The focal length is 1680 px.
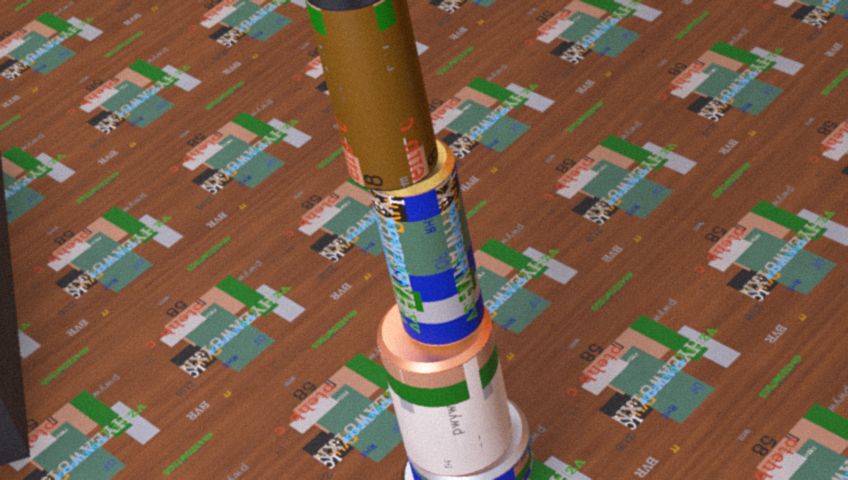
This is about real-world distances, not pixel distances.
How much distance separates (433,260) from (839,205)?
47.9 cm

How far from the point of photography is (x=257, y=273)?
1401 millimetres

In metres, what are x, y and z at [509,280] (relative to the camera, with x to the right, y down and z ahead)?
(0.068, 0.032, 1.345)

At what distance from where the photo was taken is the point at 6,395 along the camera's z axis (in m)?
1.268

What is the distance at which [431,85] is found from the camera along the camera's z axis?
1.551 m

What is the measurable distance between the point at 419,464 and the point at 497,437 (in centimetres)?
5.7

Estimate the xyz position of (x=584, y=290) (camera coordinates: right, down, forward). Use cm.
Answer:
(12.6, 4.0, 132.3)

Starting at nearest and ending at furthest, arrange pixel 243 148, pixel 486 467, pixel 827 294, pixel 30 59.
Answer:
1. pixel 486 467
2. pixel 827 294
3. pixel 243 148
4. pixel 30 59

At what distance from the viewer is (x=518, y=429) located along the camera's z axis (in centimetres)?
113.6

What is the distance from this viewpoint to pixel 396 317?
3.534 ft

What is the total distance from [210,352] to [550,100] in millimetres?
392

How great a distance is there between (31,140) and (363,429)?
0.526 m

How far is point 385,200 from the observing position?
971 millimetres

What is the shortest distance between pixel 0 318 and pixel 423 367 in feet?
1.463

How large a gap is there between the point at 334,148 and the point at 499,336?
293 millimetres

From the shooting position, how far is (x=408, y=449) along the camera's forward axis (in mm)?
1120

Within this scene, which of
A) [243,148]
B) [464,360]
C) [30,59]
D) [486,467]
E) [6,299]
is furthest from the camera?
[30,59]

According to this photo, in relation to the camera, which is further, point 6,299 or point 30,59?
point 30,59

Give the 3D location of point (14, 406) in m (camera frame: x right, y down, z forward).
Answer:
(-0.314, 0.127, 1.286)

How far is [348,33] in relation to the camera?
2.892 ft

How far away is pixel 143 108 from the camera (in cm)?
160.0

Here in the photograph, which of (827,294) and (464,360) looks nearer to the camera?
(464,360)

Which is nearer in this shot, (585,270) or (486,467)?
(486,467)
